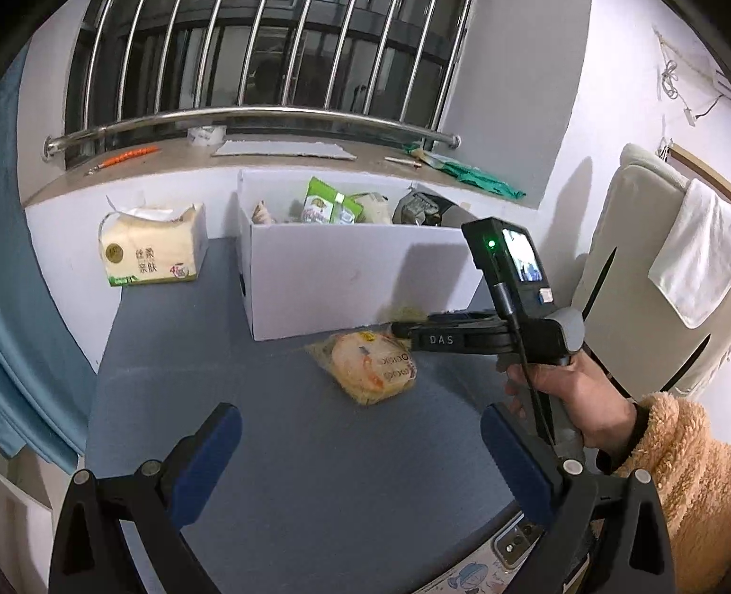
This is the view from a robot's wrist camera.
The actual distance between the spot at (x=248, y=449) and the spot at (x=139, y=383) is close to 12 centimetres.
A string stretched from the spot at (x=238, y=495) to the spot at (x=305, y=493) would measure 5 centimetres.
The distance from the camera to the spot at (x=305, y=493) is 16 centimetres.
